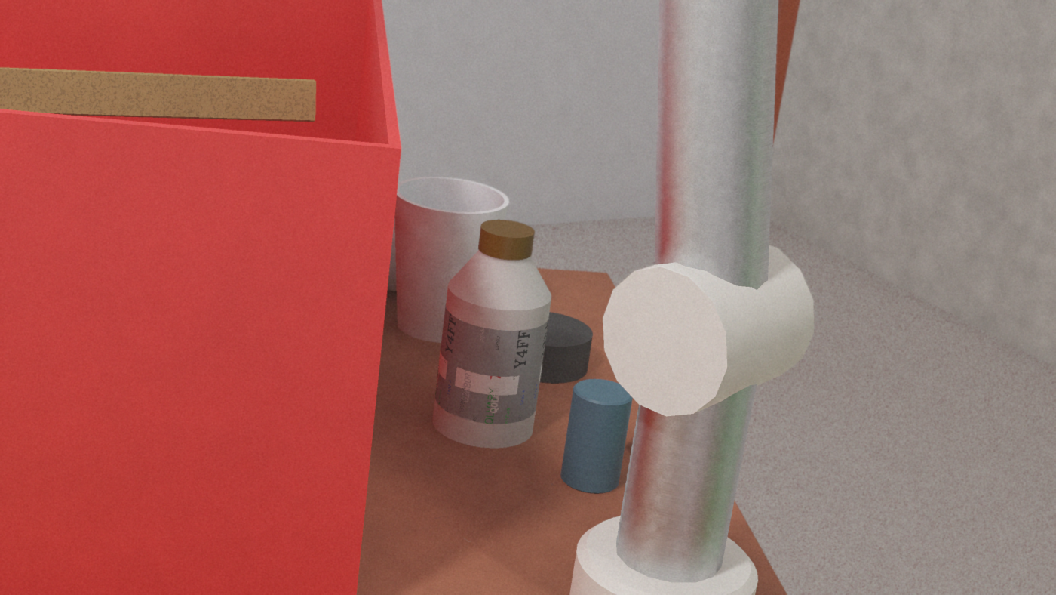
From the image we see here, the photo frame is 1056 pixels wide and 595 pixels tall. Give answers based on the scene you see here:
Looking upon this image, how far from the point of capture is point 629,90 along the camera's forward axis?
13.092ft

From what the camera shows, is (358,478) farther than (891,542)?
No

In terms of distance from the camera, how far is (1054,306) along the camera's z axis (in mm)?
3500

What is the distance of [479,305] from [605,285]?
312 mm

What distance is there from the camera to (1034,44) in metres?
3.49

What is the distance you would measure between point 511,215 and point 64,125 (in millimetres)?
3334

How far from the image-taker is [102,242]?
0.63 metres

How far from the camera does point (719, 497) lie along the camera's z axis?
700 millimetres

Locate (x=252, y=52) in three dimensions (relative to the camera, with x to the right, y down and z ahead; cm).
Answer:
(-17.5, -15.5, 100.8)

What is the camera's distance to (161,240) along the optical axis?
2.086 ft

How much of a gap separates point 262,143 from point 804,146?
363.3 centimetres

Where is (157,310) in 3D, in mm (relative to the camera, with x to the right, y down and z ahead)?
(-151, 5, 646)

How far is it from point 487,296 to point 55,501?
0.28m

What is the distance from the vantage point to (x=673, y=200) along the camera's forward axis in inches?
26.04

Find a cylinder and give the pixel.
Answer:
[596,436]

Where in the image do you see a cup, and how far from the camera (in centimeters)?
(437, 245), 99.1 centimeters

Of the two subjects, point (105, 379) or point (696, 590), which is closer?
point (105, 379)

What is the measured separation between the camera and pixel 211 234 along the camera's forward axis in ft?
2.09

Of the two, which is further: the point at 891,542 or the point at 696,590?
the point at 891,542
